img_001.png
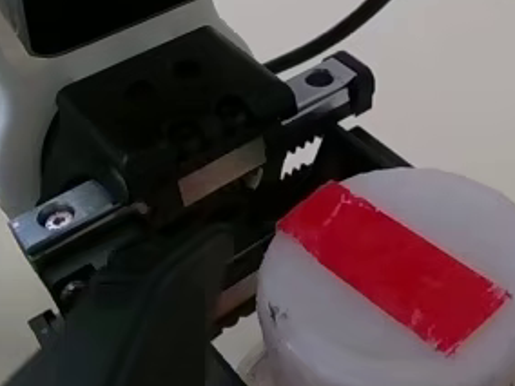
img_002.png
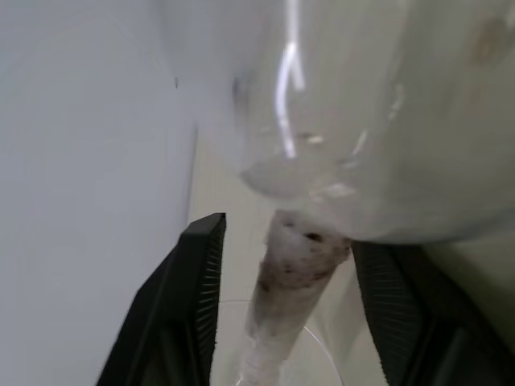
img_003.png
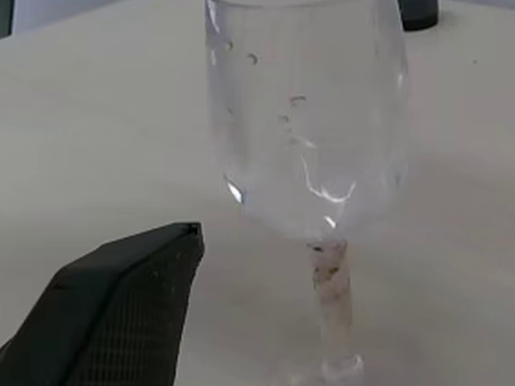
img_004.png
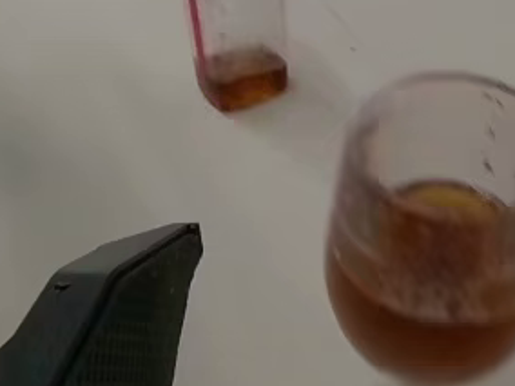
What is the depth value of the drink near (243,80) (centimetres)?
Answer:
Roughly 47.0 centimetres.
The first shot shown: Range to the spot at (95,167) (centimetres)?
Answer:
Somewhere near 14.7 centimetres.
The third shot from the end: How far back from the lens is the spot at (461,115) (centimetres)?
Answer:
The depth is 7.9 centimetres.
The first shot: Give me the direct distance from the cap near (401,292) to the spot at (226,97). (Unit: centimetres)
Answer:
About 6.4 centimetres apart.
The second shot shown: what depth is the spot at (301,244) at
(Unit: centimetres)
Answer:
Approximately 8.8 centimetres.
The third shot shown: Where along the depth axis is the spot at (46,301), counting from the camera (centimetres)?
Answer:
Somewhere near 7.7 centimetres.
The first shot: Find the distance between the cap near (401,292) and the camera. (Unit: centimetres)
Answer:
About 10.2 centimetres from the camera.
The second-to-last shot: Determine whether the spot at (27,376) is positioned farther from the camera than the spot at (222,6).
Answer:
no
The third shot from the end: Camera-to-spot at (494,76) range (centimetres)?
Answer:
7.6 centimetres or so.
